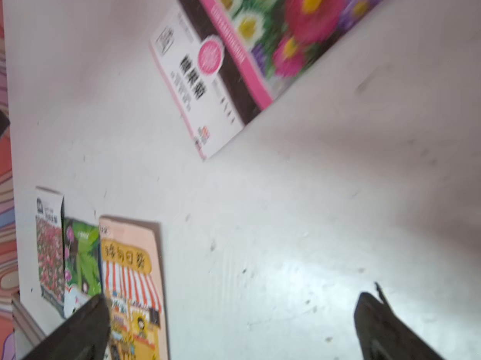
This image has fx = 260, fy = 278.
gripper too close to the seed packet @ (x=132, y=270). which way should it move sideways, left or right? Return JSON. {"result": "right"}
Would a 20 cm forward shift leave the gripper's fingertips short of the seed packet? Return JSON. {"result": false}
